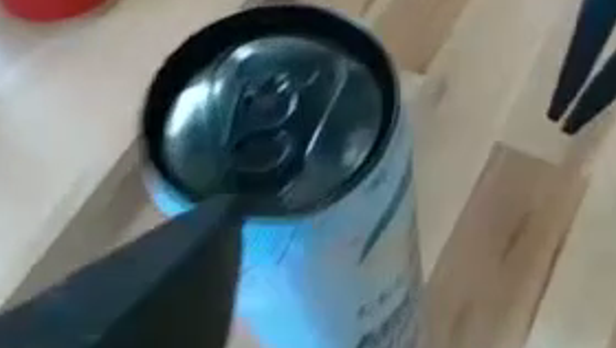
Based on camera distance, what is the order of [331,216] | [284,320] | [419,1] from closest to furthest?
1. [331,216]
2. [284,320]
3. [419,1]

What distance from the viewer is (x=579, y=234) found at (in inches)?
11.24

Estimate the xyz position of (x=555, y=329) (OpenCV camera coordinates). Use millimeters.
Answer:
(95, 59, 270)

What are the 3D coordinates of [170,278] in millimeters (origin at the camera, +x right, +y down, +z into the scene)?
(-15, 11, 82)

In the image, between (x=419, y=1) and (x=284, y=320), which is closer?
(x=284, y=320)

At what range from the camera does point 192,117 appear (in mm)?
149

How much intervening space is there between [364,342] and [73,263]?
0.536ft

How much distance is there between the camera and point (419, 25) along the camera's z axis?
0.352 m

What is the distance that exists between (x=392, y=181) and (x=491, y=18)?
22.9cm

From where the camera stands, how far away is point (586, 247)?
0.927 feet

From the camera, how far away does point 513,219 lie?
0.294 m

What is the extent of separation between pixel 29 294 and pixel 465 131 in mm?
187

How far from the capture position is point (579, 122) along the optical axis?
206mm

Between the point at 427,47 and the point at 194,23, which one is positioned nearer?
the point at 194,23

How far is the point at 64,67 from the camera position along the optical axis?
31.2 centimetres

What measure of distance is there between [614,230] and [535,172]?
0.133ft

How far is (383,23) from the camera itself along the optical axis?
356 mm

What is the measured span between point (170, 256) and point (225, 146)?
0.060m

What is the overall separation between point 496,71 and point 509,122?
0.029m

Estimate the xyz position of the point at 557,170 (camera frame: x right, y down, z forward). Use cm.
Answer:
(10.8, -0.1, 30.1)

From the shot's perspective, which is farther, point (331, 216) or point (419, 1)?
point (419, 1)

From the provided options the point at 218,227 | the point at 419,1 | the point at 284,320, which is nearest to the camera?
the point at 218,227

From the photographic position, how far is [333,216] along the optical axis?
5.41 inches
